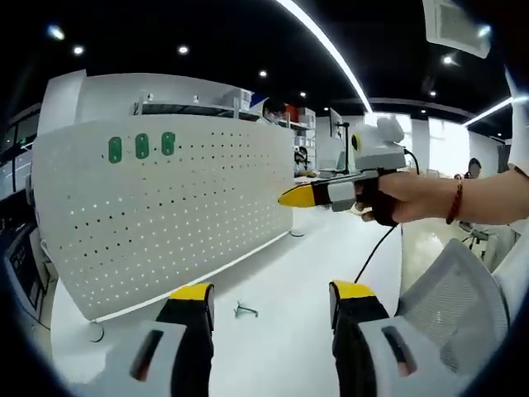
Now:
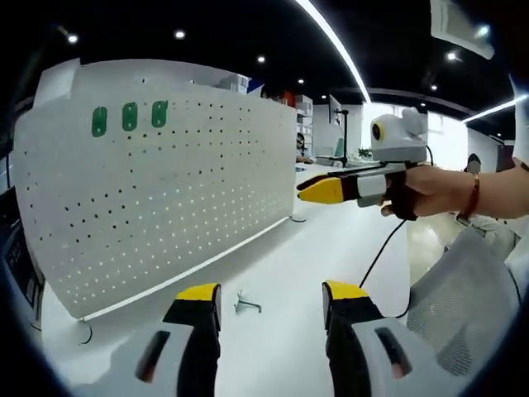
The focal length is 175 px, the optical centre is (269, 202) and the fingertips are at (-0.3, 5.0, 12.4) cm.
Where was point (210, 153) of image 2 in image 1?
[213, 177]
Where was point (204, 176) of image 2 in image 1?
[208, 198]
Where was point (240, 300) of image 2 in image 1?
[240, 306]
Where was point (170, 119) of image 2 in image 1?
[178, 148]
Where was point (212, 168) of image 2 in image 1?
[216, 190]
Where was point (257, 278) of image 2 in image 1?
[256, 287]
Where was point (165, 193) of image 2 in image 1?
[175, 213]
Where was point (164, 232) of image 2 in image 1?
[173, 247]
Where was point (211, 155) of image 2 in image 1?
[214, 179]
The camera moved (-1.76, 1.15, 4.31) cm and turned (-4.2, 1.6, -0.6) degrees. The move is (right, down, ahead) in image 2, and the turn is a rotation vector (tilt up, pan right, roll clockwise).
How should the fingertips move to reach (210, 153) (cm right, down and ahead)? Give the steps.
In image 1: (213, 177)
Lens distortion: too large to triangulate
Depth ≈ 31.4 cm
Right of the camera ≈ -11.3 cm
Down from the camera ≈ -9.4 cm
Offset = (right, down, depth) - fingertips = (-11.3, -9.4, 31.4) - (-0.3, 5.0, 12.4) = (-11.0, -14.4, 19.0) cm
Between the fingers? no
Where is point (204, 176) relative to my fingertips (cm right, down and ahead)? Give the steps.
In image 1: (208, 198)
Lens distortion: small
Without the rotation = (208, 198) rotated by (4.2, -1.6, 0.6) degrees = (202, 184)
Shift in y = 184 - 176 = 8 px, too small to triangulate
Depth ≈ 31.7 cm
Right of the camera ≈ -12.3 cm
Down from the camera ≈ -5.0 cm
Offset = (right, down, depth) - fingertips = (-12.3, -5.0, 31.7) - (-0.3, 5.0, 12.4) = (-12.0, -10.0, 19.3) cm
Between the fingers? no
